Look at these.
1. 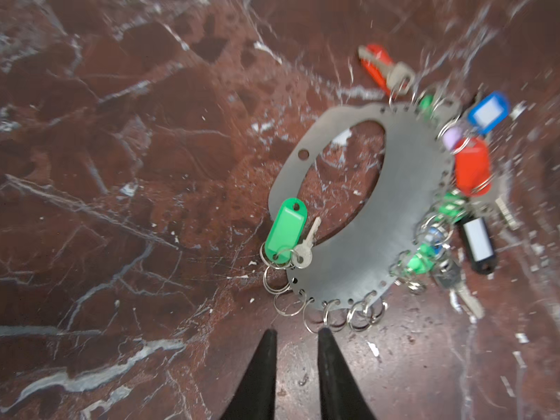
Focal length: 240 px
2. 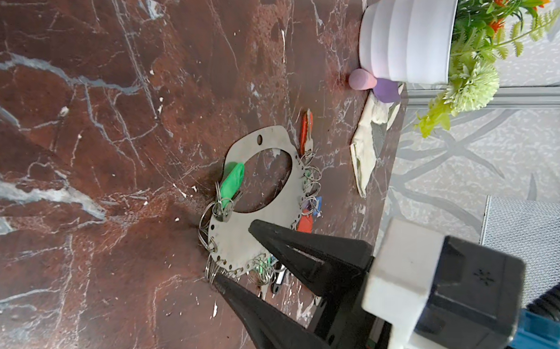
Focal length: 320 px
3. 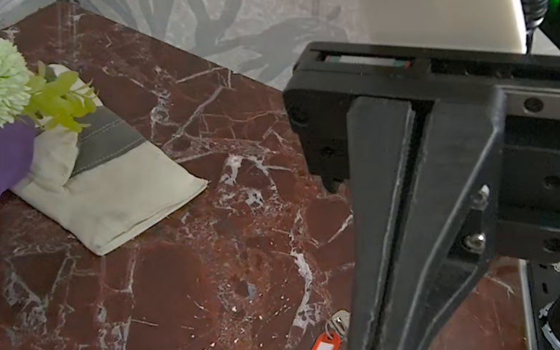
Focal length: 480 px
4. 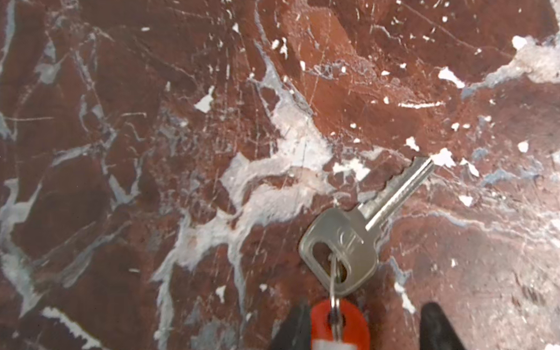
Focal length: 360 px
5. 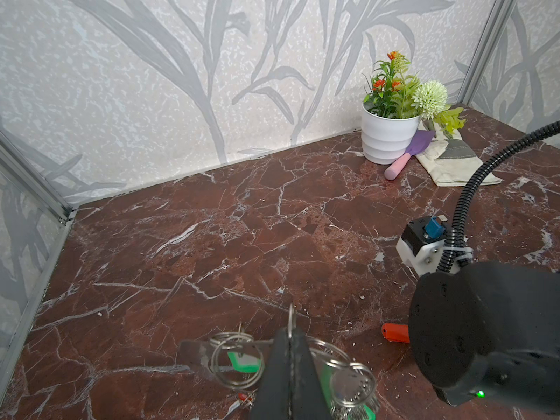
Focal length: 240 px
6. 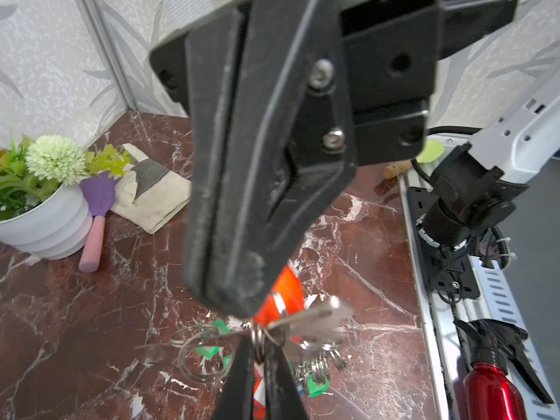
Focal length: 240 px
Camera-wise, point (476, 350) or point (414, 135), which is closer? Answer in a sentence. Of point (476, 350) and point (414, 135), the shallower in depth is point (414, 135).
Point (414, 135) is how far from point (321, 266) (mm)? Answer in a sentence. The estimated distance from point (414, 135) to point (321, 266) is 317 millimeters.
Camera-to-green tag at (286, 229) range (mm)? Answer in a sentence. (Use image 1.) The green tag at (286, 229) is at a depth of 176 millimeters.
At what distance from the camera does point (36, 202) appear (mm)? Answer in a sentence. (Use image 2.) Seen from the camera, point (36, 202) lies at a depth of 134 millimeters.
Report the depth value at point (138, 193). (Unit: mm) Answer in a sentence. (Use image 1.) In camera coordinates, point (138, 193) has a depth of 192 millimeters.
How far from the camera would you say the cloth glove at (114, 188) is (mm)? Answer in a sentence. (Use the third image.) The camera's distance to the cloth glove at (114, 188) comes out to 530 millimeters.
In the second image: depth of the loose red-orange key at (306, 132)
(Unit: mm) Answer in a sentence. The loose red-orange key at (306, 132) has a depth from the camera of 376 millimeters.
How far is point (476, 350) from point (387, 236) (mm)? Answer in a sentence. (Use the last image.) In the real scene, point (476, 350) and point (387, 236) are separated by 175 millimeters, point to point.
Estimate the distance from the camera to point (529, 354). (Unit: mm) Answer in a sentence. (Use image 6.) The range from the camera to point (529, 354) is 336 millimeters.
